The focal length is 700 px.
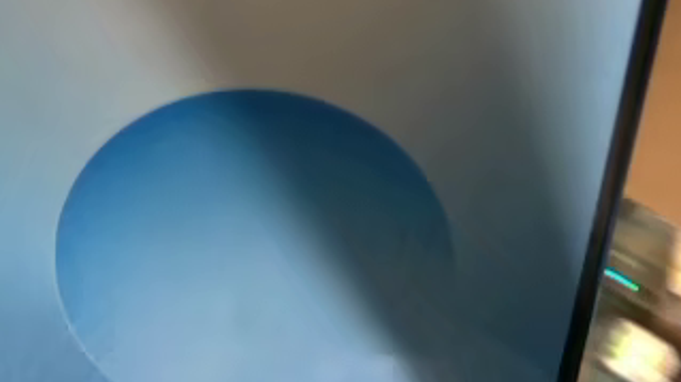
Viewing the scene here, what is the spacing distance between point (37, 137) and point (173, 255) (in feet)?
0.065

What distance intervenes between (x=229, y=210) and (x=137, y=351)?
0.022 metres

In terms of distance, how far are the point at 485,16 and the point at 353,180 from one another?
0.070 feet

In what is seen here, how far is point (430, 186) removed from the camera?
77mm

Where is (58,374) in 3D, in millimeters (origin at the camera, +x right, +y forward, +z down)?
(-34, 81, 22)

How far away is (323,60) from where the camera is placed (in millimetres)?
70

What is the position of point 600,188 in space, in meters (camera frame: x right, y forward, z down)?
(0.028, 0.078, 0.000)

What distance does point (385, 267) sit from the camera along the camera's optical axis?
0.262 ft

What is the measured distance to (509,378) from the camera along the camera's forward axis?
0.087m

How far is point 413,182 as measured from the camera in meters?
0.076

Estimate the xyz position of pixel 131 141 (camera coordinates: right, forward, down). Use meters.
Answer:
(-0.022, 0.071, -0.005)

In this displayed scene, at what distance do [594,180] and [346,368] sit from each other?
1.39 inches

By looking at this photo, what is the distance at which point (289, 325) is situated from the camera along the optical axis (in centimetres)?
8.2

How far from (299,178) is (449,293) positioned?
0.074 feet

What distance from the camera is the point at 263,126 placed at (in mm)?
72

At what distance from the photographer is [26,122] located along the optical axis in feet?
0.228

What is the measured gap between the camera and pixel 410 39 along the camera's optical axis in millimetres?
70

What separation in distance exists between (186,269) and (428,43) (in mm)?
36
